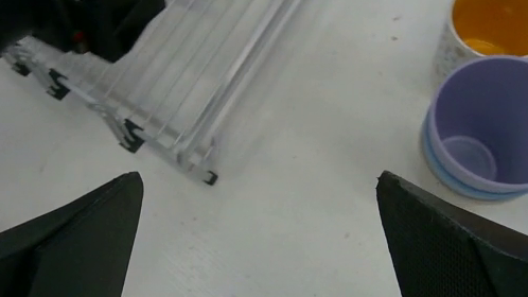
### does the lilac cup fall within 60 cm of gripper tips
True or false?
true

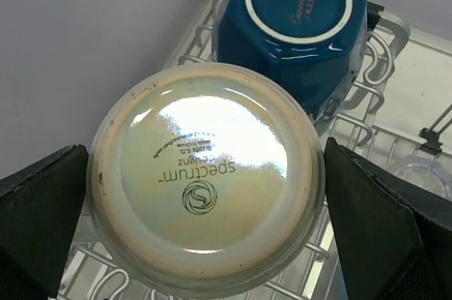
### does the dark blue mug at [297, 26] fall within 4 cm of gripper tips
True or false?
false

